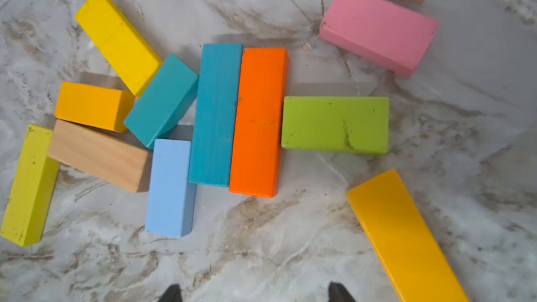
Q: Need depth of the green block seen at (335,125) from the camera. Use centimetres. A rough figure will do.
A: about 16 centimeters
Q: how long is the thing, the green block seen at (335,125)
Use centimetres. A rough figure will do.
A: about 6 centimeters
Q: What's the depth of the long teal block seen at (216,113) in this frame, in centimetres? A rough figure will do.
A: about 18 centimeters
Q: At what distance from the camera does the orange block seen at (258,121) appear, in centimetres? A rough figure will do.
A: about 17 centimeters
